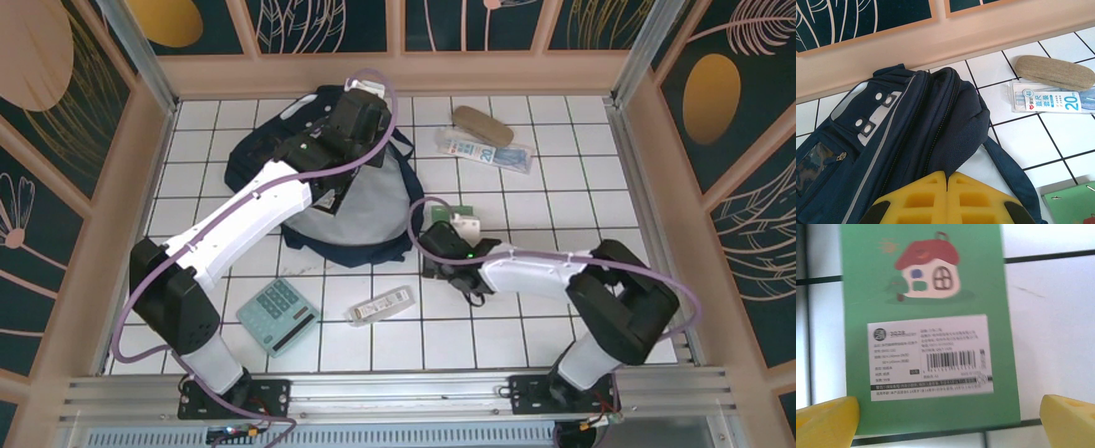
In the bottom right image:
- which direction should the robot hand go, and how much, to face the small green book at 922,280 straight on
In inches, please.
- 0.6 inches to the left; 2.2 inches up
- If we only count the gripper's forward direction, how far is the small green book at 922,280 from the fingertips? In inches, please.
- around 1.5 inches
